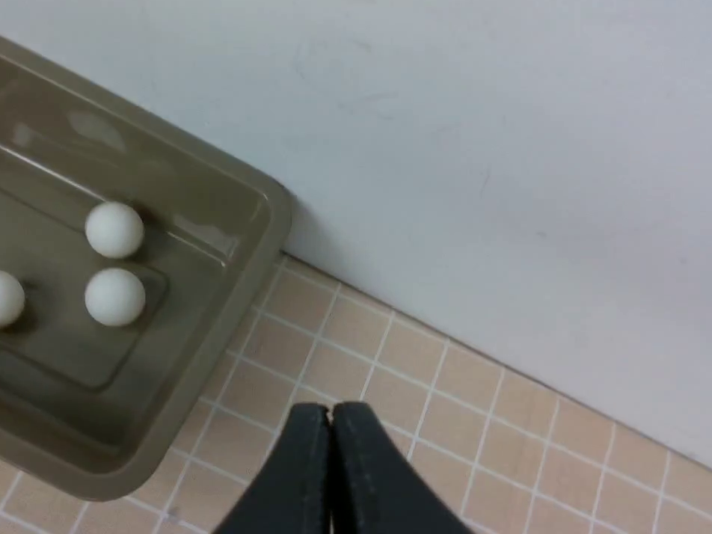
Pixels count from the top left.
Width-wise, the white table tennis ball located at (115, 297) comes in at 39 millimeters.
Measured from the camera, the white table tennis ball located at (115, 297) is 444 millimeters away.
